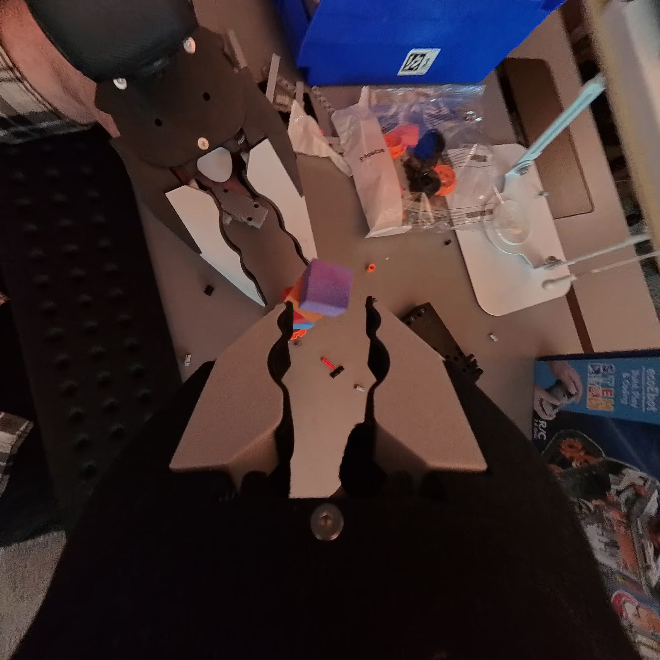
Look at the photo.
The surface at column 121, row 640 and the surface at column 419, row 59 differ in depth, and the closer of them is the surface at column 121, row 640.
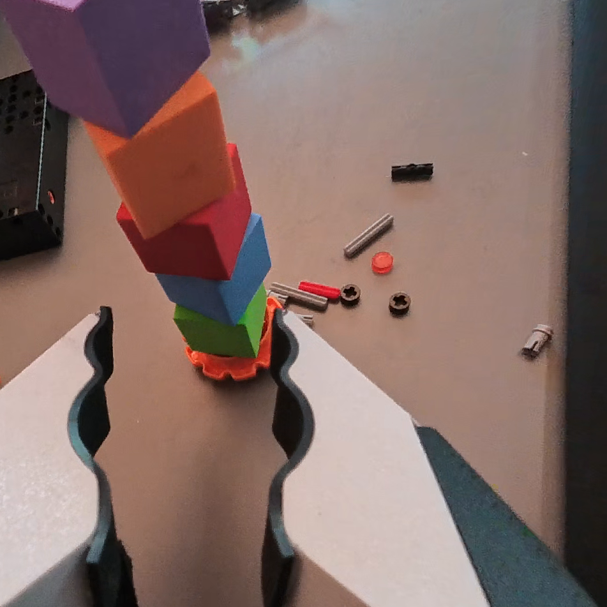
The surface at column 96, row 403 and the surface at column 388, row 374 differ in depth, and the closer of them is the surface at column 96, row 403.
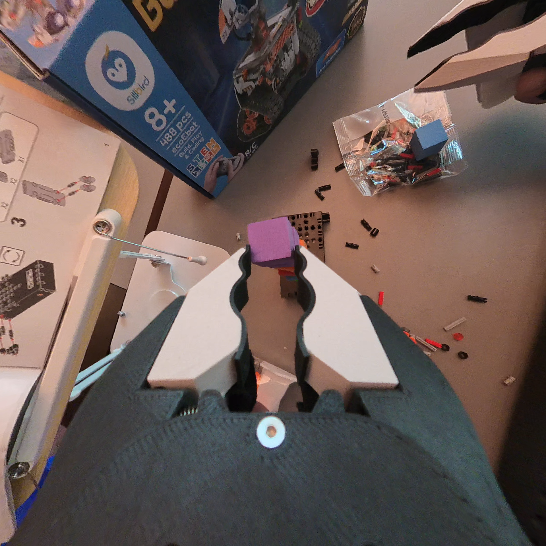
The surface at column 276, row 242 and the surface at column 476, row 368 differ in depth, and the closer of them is the surface at column 276, row 242.
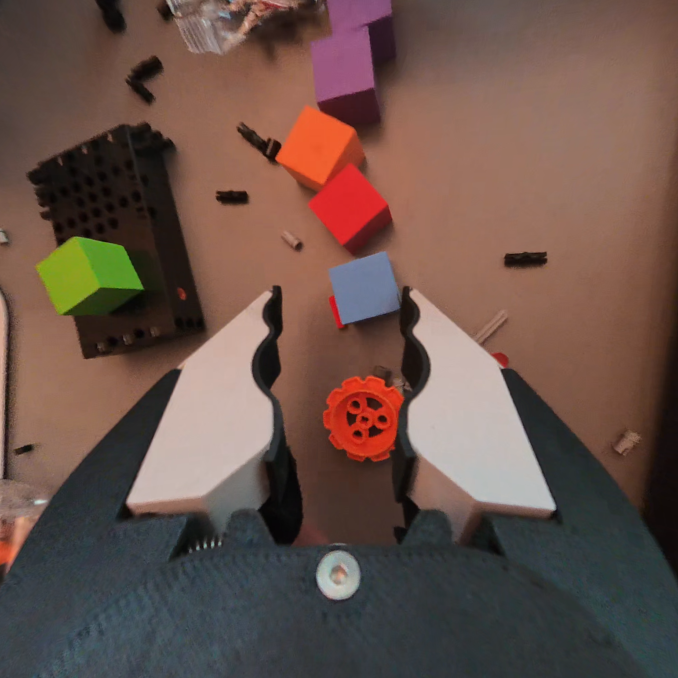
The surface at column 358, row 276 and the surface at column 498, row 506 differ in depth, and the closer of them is the surface at column 498, row 506.
